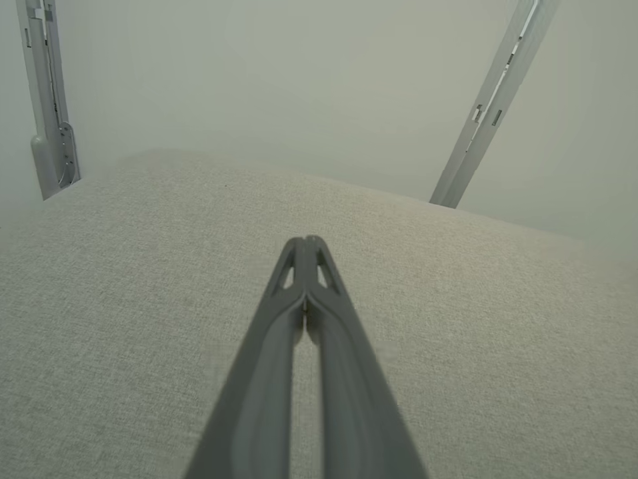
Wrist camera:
The range from the camera to the surface at column 153, row 48 is 669 mm.
The range from the camera to the surface at column 568, row 337 is 320 mm.
The range from the camera to the surface at column 452, row 85 is 702 mm.
The range from the camera to the surface at column 608, row 107 is 711 mm.
The range from the camera to the surface at column 116, row 65 is 688 mm.
